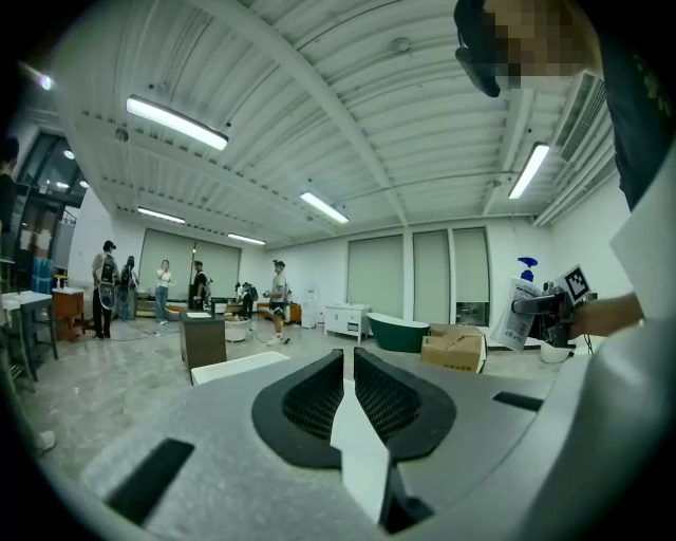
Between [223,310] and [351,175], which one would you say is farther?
[223,310]

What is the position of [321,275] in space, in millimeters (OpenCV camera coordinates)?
(-635, 128, 4706)

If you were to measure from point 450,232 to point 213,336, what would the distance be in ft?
14.731

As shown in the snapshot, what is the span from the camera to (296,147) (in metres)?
1.671

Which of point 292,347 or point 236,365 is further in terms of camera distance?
point 292,347

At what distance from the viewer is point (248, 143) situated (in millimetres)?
1500

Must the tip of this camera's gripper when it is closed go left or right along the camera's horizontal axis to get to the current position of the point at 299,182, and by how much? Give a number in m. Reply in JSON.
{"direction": "left", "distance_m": 0.732}

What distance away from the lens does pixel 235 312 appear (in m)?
4.632

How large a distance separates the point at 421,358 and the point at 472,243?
2.710 meters

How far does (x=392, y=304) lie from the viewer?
145.03 inches

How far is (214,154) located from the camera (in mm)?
1556

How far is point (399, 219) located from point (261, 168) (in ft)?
9.659

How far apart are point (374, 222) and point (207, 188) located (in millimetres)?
3656

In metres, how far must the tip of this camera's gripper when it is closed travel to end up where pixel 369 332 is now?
3.950

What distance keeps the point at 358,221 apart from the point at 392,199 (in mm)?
1446

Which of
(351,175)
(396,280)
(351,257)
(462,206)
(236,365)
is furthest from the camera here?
(351,257)

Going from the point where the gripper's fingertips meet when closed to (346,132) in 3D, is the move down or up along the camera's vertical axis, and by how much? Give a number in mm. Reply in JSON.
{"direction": "up", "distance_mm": 1430}

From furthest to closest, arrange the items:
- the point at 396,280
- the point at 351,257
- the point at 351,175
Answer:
1. the point at 351,257
2. the point at 396,280
3. the point at 351,175

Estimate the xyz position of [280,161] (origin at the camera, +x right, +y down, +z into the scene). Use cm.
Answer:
(-87.7, -154.5, 189.5)

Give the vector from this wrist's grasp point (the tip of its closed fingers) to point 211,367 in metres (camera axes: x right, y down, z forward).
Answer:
(-0.955, 0.643, 0.743)

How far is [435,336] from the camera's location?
2.403 meters

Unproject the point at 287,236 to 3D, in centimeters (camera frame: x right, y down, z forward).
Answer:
(-185.6, -117.6, 514.1)

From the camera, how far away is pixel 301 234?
16.219ft

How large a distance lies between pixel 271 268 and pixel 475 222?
6.385 meters

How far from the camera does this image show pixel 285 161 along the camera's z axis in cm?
190.1

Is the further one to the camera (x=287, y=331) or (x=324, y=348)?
(x=287, y=331)

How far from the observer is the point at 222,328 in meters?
1.546
